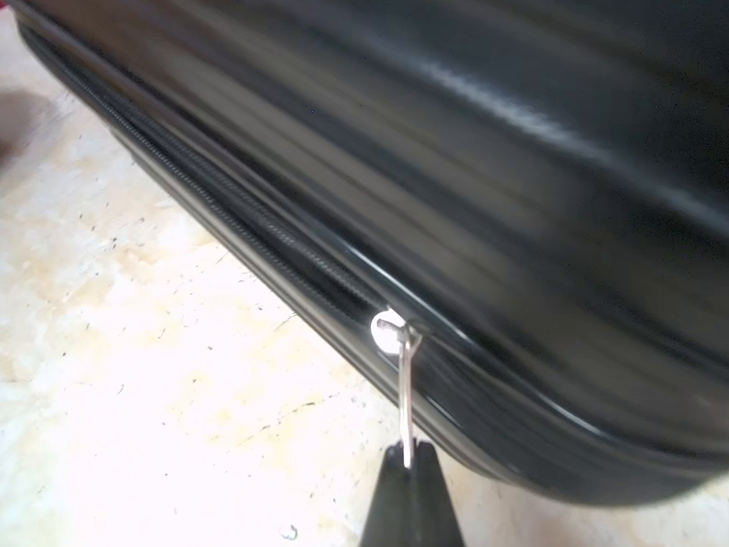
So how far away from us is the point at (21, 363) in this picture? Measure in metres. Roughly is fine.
0.23 metres

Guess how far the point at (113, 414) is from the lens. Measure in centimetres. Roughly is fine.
21 centimetres

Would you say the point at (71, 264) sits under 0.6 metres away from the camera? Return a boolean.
true

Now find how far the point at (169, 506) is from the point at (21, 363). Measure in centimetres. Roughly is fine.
12 centimetres

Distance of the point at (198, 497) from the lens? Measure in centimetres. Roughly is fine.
19 centimetres

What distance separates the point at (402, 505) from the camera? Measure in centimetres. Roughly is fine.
7 centimetres

